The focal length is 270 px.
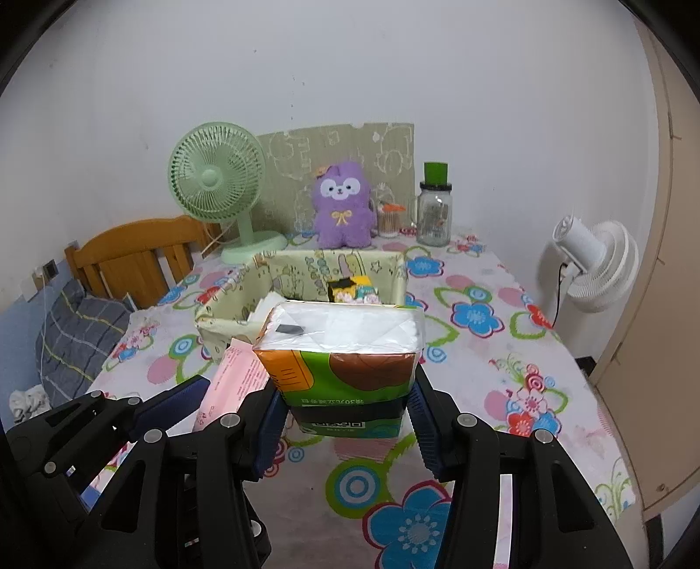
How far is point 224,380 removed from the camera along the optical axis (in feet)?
0.445

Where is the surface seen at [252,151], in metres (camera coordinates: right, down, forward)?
(-0.180, -0.281, 0.432)

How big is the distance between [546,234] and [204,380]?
90.8 cm

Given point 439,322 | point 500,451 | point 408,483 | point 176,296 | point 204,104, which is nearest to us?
point 500,451

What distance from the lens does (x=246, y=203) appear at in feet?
1.626

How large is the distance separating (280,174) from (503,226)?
0.637 m

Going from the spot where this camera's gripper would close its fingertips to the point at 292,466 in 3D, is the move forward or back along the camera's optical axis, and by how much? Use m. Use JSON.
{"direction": "forward", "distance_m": 0.072}

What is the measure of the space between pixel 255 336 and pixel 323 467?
0.127 meters

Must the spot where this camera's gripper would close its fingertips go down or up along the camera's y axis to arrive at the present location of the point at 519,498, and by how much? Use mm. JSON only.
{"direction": "down", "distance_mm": 22}

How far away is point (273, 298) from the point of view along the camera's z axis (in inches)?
10.94

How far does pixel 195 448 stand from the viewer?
0.065 metres

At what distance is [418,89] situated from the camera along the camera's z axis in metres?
0.492

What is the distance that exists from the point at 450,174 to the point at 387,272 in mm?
459

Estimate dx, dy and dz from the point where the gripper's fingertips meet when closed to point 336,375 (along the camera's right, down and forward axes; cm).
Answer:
(-0.5, -1.3, -4.7)

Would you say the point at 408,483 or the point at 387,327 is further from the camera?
the point at 408,483

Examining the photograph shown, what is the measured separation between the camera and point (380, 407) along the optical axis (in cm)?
9.5

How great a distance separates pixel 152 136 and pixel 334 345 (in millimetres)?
912

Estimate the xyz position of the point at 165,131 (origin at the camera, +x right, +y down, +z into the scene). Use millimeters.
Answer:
(-540, -500, 544)

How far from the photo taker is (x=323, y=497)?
0.176m

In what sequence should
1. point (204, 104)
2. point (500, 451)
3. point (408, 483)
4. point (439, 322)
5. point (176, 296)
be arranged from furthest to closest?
1. point (204, 104)
2. point (176, 296)
3. point (439, 322)
4. point (408, 483)
5. point (500, 451)

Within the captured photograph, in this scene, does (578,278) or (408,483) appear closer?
(408,483)

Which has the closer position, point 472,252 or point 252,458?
point 252,458

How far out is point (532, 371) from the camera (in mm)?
258

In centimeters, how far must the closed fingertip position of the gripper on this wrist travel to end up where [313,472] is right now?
13.4

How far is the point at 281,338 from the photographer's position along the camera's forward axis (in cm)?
8.4

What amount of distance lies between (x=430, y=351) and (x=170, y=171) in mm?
575

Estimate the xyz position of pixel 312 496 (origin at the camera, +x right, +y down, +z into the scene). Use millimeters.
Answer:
(-29, 161, 177)
